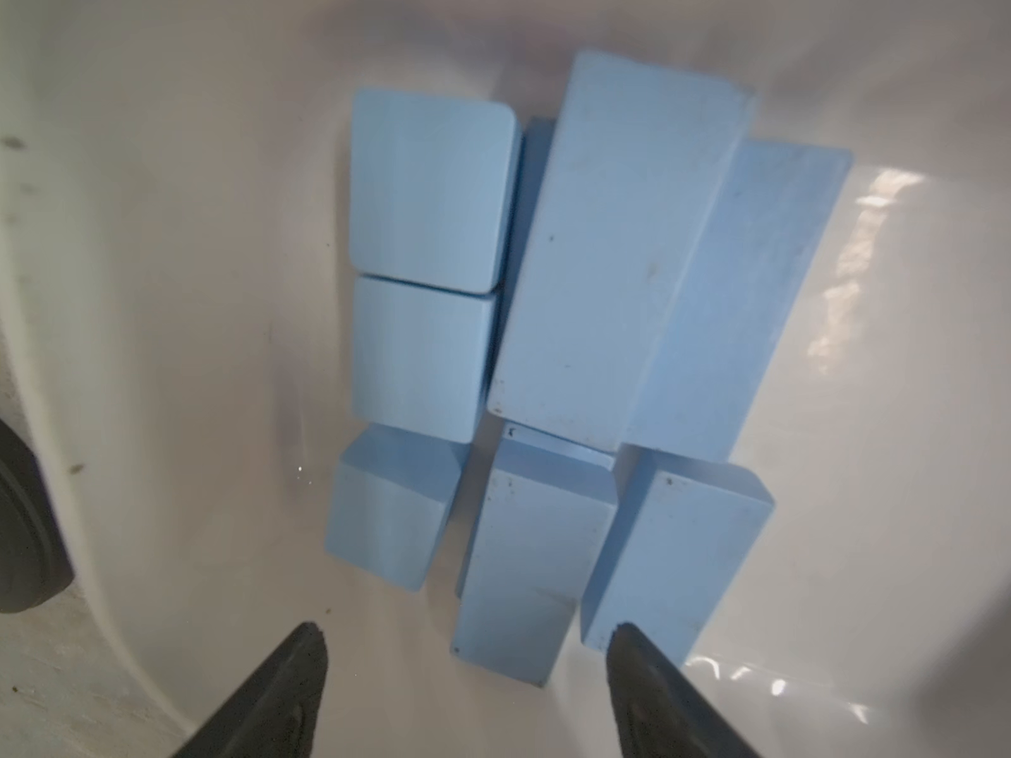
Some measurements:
estimated width of the long blue brick at (651, 127)	28 mm
direct distance the small blue block at (432, 148)–the long blue brick at (651, 127)	36 mm
the long blue brick at (651, 127) distance from viewpoint	67 mm
